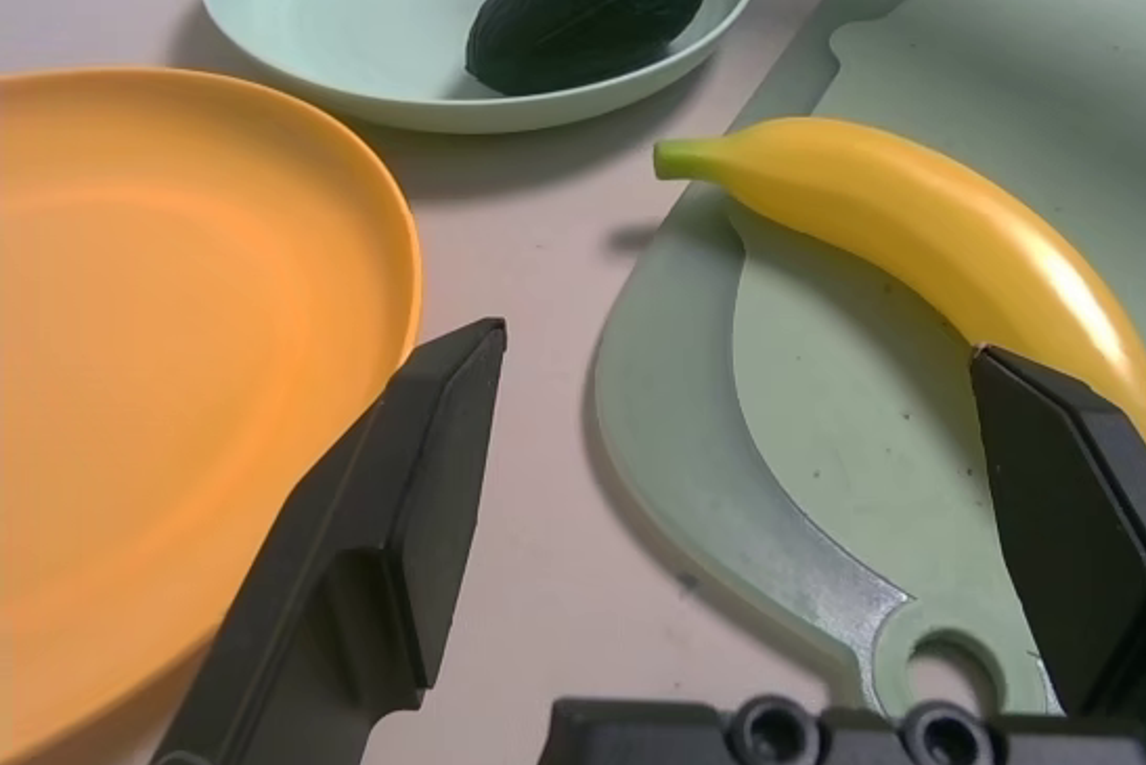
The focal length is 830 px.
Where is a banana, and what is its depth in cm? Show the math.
Location: (853, 187)
Edge pixels: (929, 302), (997, 187)
Size in the image = sqrt((997 - 929)^2 + (302 - 187)^2) = 134 px
Actual size ≈ 3.6 cm
Distance from the camera = focal length * actual size / size in the image = 830 * 3.6 / 134 = 22.3 cm
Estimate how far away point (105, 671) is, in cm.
15.7
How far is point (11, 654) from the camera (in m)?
0.164
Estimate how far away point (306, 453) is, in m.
0.195
